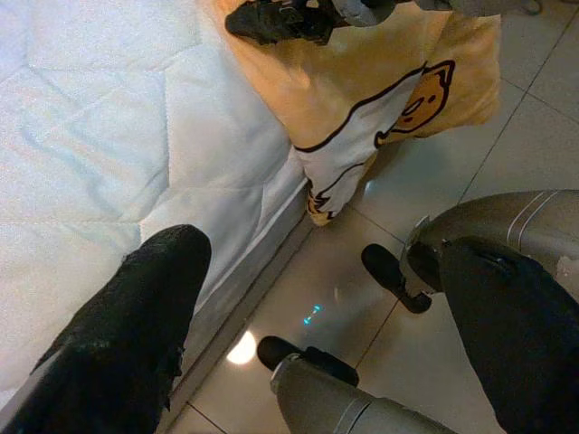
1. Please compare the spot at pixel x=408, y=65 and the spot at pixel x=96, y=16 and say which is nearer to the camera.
That would be the spot at pixel x=96, y=16.
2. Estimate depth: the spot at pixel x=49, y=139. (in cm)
Approximately 23.8 centimetres.
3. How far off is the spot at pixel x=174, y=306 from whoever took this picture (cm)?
That's 7.8 centimetres.
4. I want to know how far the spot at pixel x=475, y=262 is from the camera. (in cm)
I'd say 8.5 centimetres.
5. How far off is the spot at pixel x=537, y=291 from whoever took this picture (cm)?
Around 7.0 centimetres.
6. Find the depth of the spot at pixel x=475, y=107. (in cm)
Depth: 46.0 centimetres.
